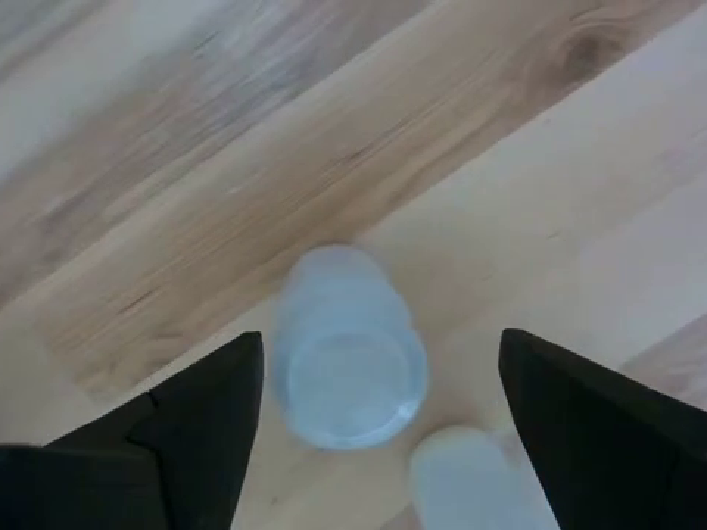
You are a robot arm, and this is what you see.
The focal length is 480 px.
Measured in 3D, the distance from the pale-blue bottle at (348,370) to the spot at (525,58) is 4.2 inches.
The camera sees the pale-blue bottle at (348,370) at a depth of 3.3 inches.
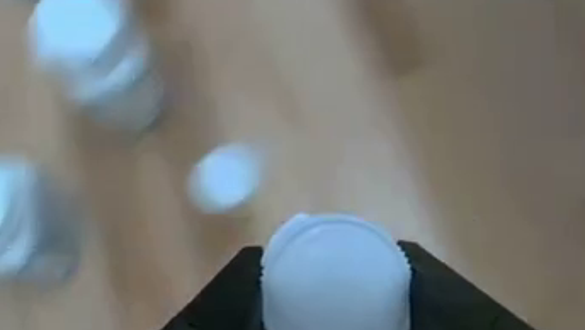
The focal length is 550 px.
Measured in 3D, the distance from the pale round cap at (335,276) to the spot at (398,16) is 10.7 inches.
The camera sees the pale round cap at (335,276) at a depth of 3.7 inches.
